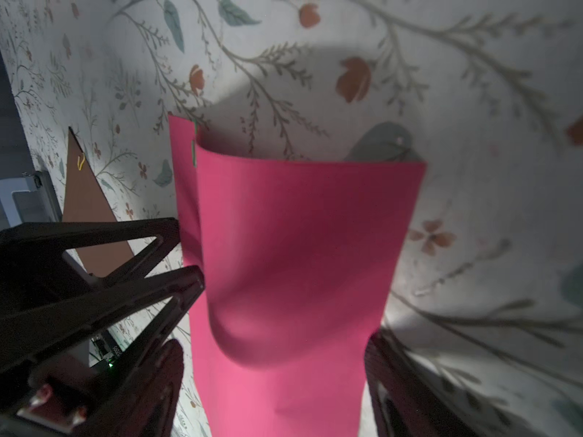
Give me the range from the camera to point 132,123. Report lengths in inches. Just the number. 6.2
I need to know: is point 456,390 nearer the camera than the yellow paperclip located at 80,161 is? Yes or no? Yes.
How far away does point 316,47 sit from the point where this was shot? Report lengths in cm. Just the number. 7.7
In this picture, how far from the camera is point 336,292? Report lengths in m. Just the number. 0.087
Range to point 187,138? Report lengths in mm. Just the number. 124
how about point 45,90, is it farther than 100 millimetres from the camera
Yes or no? Yes.
